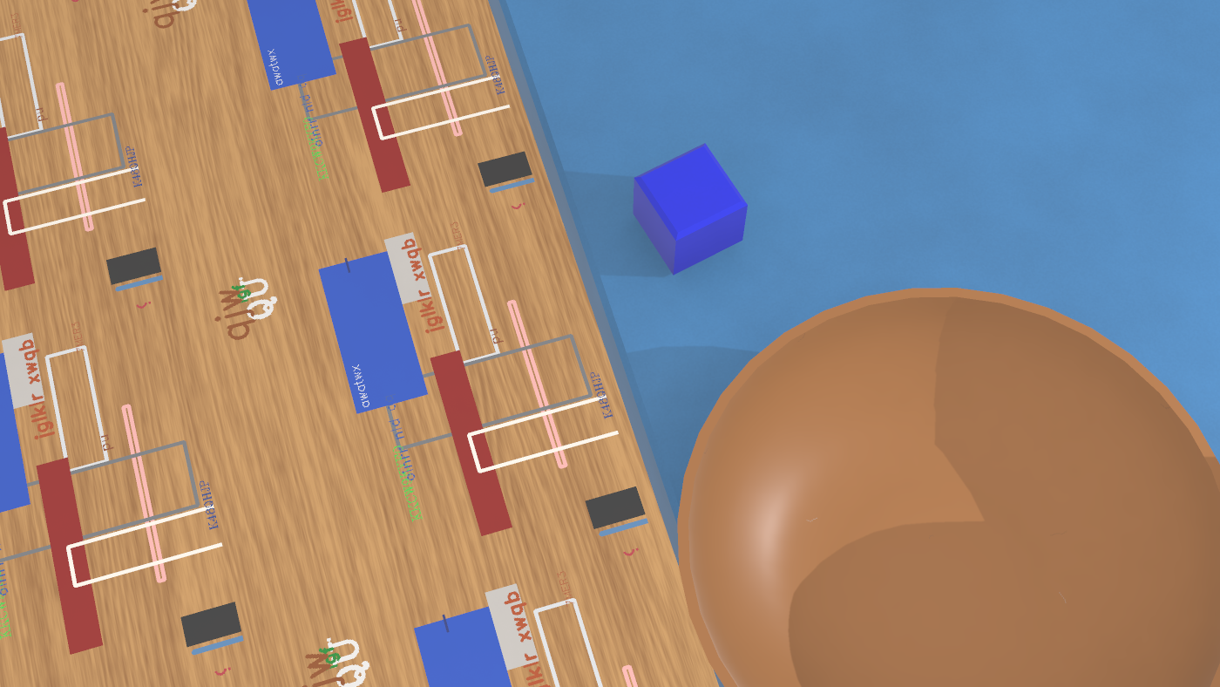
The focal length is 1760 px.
Q1. From the camera's point of view, is the point at <838, 365> more than 70 centimeters away? Answer yes or no.
A1. No.

Q2. From the camera's point of view, is the block seen at <689, 208> more than 30 centimeters away? Answer yes or no.
A2. Yes.

Q3. From the camera's point of view, is the point at <785, 504> more than 70 centimeters away? Answer yes or no.
A3. No.

Q4. From the camera's point of view, is the point at <822, 677> more than 22 centimeters away? Answer yes or no.
A4. Yes.

Q5. From the camera's point of view, is the point at <1157, 597> more than 20 centimeters away? Answer yes or no.
A5. Yes.

Q6. From the camera's point of view, is the point at <1155, 673> more than 40 centimeters away? Answer yes or no.
A6. Yes.

